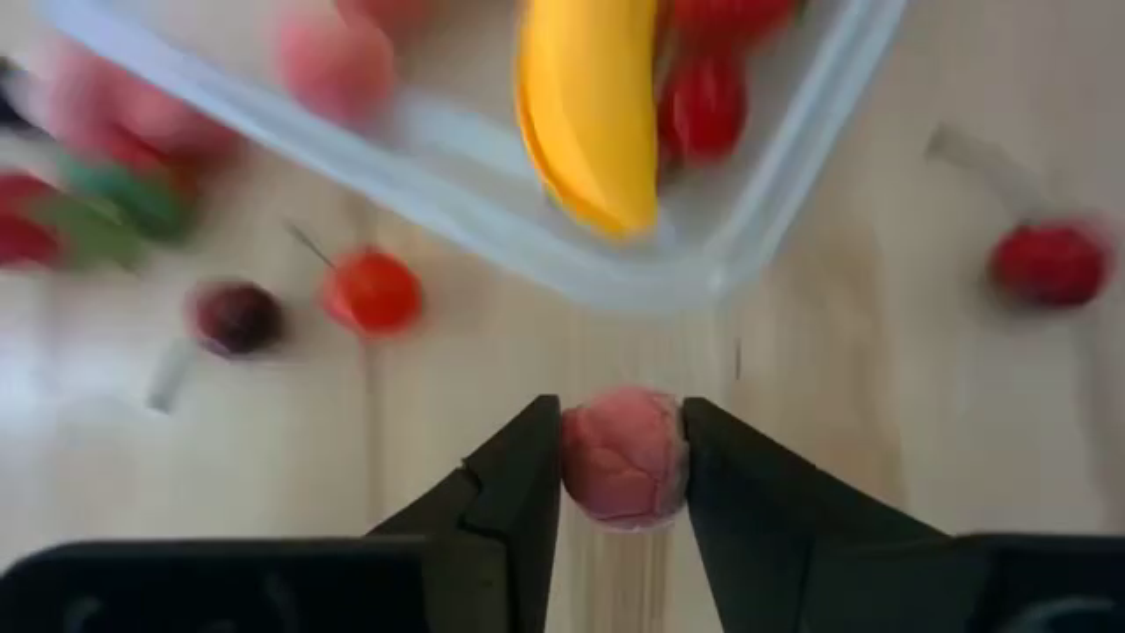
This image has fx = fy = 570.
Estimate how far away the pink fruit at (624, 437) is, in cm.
9.2
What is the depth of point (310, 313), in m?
0.174
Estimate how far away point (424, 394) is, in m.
0.166
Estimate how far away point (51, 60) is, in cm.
16.8
